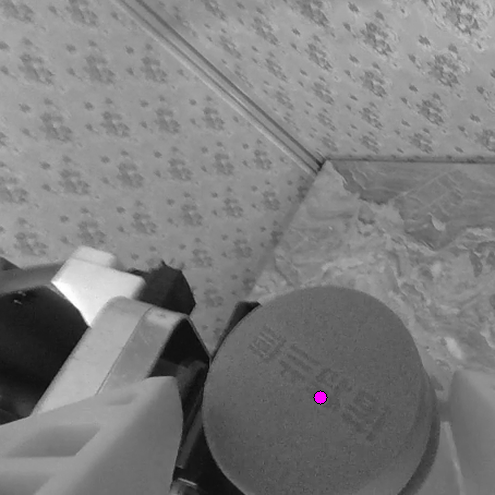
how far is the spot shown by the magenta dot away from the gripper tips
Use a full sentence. The separation between the fingertips and the spot shown by the magenta dot measures 0.2 inches.
